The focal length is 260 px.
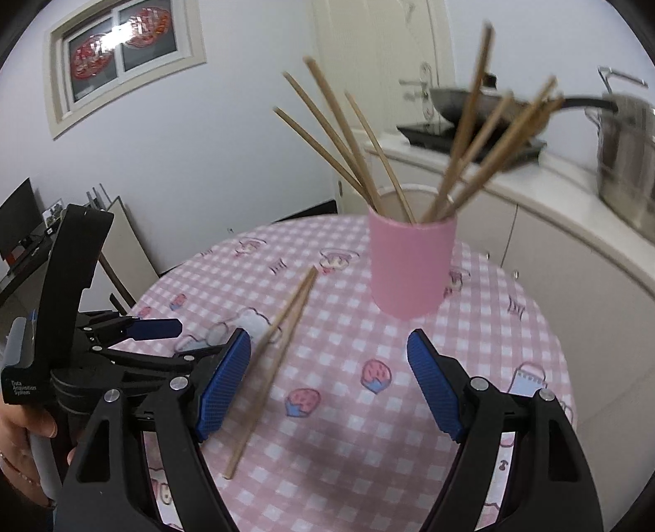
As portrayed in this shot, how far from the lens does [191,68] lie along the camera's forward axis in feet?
3.146

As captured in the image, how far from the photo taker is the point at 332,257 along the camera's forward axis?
0.342 meters

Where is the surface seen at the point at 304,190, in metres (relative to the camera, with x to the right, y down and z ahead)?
(-0.161, -0.524, 1.731)

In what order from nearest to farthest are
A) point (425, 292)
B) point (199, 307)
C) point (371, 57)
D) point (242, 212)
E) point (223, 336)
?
point (425, 292), point (223, 336), point (199, 307), point (371, 57), point (242, 212)

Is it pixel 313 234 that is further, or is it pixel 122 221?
pixel 122 221

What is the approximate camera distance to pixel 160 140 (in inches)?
43.00

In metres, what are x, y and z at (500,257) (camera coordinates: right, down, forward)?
(0.306, -0.016, 0.382)

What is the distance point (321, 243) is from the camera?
1.224 feet

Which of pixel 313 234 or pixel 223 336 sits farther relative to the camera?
pixel 313 234

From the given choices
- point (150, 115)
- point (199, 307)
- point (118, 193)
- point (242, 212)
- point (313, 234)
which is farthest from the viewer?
point (242, 212)

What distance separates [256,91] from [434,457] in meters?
1.666

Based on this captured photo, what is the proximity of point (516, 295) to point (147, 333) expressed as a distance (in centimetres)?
38.1

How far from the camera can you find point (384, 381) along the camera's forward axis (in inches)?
7.77

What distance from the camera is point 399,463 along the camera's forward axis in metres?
0.139

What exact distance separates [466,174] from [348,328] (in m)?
0.338

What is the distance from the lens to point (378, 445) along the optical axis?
0.506ft

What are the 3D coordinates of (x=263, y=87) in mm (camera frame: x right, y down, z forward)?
(-380, -1059, 1220)

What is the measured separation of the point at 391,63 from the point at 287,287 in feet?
3.653

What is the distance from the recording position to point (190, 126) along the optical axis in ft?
3.774

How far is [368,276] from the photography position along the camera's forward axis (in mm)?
304

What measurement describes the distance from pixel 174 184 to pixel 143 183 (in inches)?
7.82

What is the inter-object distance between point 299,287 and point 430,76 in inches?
38.13

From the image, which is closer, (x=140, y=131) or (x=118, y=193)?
(x=140, y=131)
